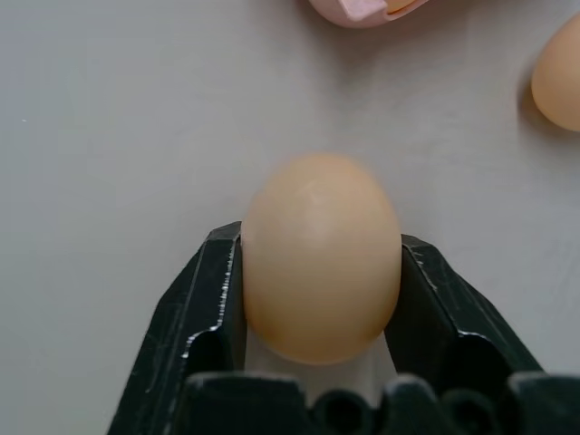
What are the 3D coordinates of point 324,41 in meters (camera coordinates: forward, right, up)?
(0.121, 0.013, 0.059)

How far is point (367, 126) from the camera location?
11.4 cm

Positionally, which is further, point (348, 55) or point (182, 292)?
point (348, 55)

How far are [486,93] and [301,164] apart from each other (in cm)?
8.2

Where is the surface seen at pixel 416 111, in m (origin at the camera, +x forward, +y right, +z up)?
(0.117, 0.043, 0.034)

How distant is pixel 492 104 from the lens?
0.12 m

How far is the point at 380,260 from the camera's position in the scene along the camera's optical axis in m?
0.07

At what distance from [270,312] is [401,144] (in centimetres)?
7.1

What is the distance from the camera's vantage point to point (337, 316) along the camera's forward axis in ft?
0.23

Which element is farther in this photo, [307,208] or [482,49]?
[482,49]

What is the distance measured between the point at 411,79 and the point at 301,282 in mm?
87

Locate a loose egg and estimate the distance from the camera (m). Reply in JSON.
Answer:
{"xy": [319, 246], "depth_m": 0.070}

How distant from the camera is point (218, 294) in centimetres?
6.5

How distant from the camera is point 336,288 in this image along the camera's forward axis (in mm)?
70

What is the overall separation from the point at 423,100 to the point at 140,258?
0.10m

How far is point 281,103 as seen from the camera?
11.3 cm

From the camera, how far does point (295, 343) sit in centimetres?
7.3
